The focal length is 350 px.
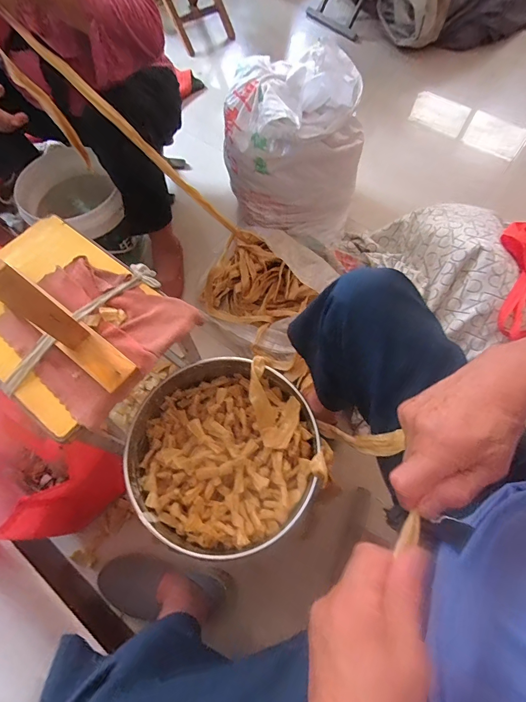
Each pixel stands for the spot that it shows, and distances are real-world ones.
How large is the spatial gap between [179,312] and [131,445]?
22.4 centimetres

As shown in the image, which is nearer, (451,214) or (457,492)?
(457,492)

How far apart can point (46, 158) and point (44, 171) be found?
33 mm

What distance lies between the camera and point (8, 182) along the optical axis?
105.0 cm

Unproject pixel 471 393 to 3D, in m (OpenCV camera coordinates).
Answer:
(0.160, 0.033, 0.269)

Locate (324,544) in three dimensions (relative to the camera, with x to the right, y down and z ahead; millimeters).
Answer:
(127, 401, 727)

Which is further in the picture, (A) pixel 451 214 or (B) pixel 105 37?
(A) pixel 451 214

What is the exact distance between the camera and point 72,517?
2.333 feet

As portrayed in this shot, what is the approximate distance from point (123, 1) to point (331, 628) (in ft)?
3.000

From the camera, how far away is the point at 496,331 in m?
0.778

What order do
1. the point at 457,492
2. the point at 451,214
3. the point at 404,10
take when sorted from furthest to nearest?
the point at 404,10
the point at 451,214
the point at 457,492

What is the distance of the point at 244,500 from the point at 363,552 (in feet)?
1.026

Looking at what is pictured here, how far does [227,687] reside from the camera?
1.075 feet

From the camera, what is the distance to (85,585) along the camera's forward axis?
704 mm

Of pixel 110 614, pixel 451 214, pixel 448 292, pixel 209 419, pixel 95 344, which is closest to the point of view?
pixel 95 344

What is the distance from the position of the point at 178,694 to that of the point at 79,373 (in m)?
0.357

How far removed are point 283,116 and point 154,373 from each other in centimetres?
65.2

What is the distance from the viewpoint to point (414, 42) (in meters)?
1.484

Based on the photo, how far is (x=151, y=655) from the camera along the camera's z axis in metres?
0.360

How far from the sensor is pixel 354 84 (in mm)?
788

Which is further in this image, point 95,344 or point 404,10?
point 404,10

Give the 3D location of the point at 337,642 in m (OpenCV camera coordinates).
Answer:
(0.043, 0.171, 0.205)

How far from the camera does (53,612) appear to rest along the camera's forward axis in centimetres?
58.5
